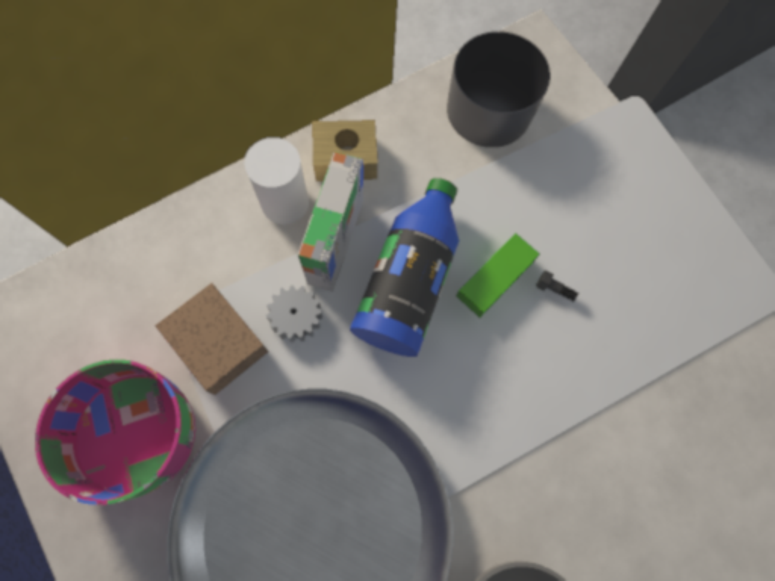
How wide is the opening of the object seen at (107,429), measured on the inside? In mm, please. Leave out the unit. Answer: 108
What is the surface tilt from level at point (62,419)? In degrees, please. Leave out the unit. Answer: 86
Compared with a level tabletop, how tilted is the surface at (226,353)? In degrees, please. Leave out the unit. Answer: 0
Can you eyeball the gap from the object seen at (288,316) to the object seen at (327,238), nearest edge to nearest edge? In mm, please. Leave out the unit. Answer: 8
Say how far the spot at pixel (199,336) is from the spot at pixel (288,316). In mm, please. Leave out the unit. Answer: 80
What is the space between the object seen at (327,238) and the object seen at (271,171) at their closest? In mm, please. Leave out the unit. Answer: 26
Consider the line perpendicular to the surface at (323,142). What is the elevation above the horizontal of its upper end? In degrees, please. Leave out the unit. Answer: 90
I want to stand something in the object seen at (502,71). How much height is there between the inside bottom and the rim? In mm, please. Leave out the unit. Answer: 57
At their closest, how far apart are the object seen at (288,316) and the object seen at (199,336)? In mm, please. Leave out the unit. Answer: 15
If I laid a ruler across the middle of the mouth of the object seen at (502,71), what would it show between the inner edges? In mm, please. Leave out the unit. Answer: 94
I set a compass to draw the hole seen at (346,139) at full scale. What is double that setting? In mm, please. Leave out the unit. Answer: 25
